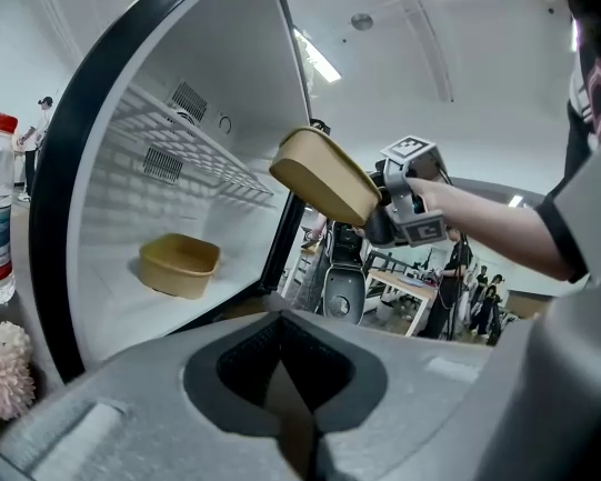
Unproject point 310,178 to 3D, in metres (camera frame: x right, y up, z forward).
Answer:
(0.013, 0.075, 0.193)

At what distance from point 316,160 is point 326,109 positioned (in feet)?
11.04

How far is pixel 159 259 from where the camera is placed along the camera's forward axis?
0.25 meters

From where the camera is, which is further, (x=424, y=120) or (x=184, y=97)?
(x=424, y=120)

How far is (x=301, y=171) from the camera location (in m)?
0.19

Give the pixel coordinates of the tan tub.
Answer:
[178,264]

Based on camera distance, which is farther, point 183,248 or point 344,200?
point 183,248

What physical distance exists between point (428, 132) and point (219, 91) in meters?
2.87

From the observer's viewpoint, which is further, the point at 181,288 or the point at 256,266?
the point at 256,266

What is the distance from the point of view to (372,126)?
232.0cm

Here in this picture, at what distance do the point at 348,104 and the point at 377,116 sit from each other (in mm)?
554

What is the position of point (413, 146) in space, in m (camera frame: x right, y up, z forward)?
(0.178, 0.141, 0.213)

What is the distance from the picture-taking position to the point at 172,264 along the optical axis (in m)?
0.28

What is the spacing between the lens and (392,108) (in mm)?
2060

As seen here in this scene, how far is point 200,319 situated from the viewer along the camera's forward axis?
0.660 ft

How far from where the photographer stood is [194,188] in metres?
0.35

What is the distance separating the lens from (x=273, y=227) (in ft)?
1.35

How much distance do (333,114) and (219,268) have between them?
330.4 centimetres
